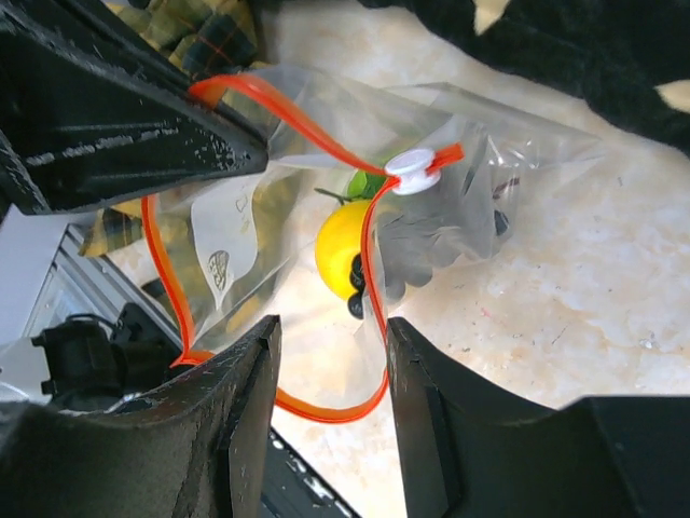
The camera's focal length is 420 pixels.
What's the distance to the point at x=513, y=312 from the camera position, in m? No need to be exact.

around 0.34 meters

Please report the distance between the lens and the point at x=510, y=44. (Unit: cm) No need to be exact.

around 29 centimeters

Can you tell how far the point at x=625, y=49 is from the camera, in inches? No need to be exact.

around 9 inches

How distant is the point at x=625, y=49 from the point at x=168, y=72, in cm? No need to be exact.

around 25 centimeters

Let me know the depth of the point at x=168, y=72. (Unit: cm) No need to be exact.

around 14 centimeters

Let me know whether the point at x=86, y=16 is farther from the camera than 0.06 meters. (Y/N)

Y

